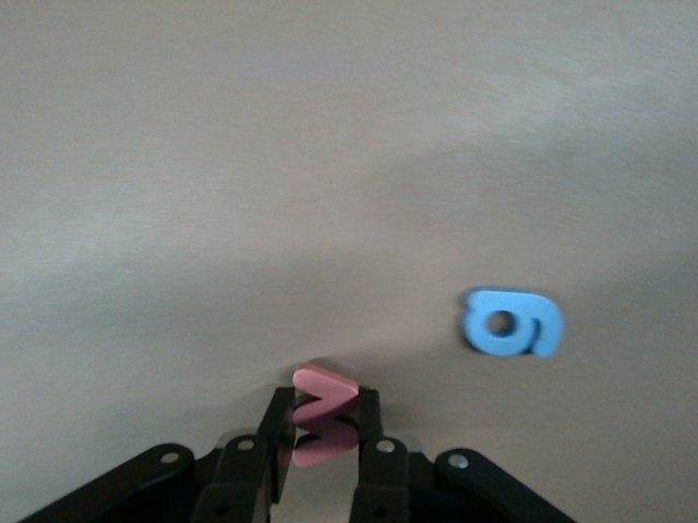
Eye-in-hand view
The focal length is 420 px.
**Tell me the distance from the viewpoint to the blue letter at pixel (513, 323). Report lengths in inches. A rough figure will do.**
Depth: 6 in.

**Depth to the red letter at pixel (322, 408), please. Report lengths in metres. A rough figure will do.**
Maybe 0.15 m.

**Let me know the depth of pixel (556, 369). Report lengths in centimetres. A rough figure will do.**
I'd estimate 16 cm.

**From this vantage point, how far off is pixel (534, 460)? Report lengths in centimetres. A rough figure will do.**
Maybe 16 cm.

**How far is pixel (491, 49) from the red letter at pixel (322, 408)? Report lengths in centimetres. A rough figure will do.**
Around 14 cm, point to point.

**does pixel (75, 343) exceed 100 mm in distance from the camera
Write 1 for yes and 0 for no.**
1

